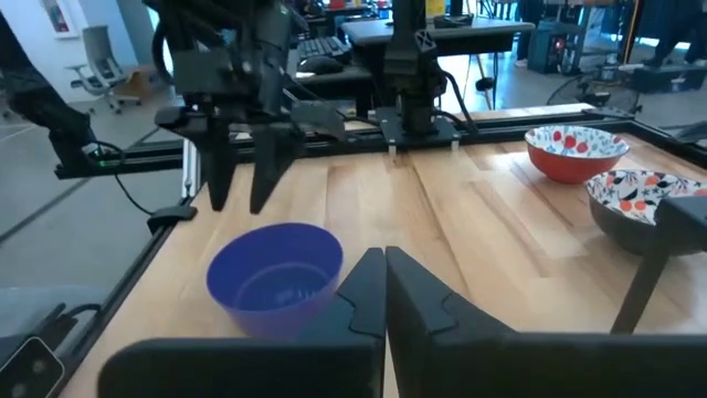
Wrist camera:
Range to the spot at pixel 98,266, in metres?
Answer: 1.69 metres
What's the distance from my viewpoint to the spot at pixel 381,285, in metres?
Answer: 0.08 metres
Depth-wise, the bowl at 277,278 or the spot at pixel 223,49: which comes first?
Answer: the spot at pixel 223,49
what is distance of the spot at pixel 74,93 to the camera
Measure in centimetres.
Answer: 395 centimetres
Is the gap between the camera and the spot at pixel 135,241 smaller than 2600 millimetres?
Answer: yes
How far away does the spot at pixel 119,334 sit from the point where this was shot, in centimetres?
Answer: 31 centimetres
